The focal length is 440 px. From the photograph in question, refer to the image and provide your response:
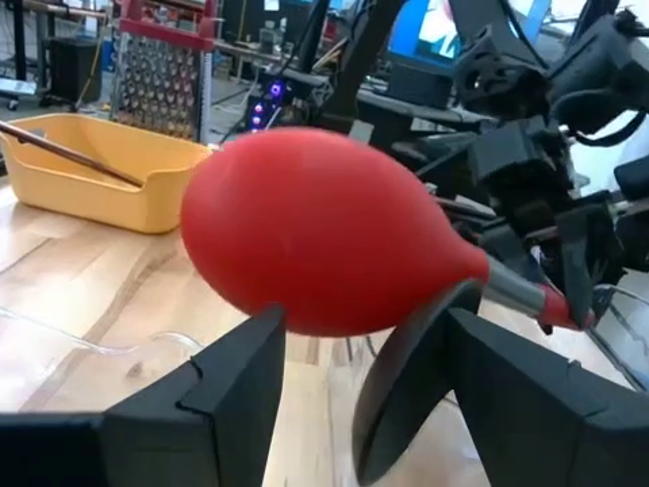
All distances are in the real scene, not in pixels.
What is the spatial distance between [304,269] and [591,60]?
270 millimetres

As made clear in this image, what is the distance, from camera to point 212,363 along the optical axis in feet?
0.24

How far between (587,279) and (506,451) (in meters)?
0.22

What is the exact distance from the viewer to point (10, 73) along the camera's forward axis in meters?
3.51

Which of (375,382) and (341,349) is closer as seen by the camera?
(375,382)

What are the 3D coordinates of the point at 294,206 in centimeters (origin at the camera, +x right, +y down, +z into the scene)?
(-0.8, -1.0, 12.2)

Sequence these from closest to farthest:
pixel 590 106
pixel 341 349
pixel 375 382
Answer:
pixel 375 382 → pixel 590 106 → pixel 341 349

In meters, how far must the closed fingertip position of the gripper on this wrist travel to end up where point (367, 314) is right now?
0.02

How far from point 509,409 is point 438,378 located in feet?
0.11

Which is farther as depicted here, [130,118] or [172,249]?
[130,118]

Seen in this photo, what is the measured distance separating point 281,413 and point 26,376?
0.566 ft

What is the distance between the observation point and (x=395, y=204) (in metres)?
0.13

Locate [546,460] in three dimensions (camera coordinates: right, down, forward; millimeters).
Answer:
(34, 33, 65)

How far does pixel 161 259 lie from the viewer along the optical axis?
0.45 meters

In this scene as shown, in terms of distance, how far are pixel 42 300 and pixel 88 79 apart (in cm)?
378.5

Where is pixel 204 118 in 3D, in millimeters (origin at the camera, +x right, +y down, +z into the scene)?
(-184, -192, 674)

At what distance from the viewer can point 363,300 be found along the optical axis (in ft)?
0.41

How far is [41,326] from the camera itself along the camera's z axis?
33.2 cm

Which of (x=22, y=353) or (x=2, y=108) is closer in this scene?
(x=22, y=353)

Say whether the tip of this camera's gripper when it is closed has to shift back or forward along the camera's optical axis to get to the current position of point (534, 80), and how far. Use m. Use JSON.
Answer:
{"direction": "forward", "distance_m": 0.187}

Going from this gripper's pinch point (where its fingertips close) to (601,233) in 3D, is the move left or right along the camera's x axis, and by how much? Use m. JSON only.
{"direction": "right", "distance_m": 0.163}

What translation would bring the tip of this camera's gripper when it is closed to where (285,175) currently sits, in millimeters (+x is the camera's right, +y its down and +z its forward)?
(-21, -40, 16)

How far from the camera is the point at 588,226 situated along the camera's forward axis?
27.5cm

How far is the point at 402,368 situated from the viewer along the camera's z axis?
0.10m

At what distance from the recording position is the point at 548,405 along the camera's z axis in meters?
0.07

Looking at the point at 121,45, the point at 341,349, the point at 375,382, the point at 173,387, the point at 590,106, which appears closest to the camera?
the point at 173,387

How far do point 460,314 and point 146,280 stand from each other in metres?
0.37
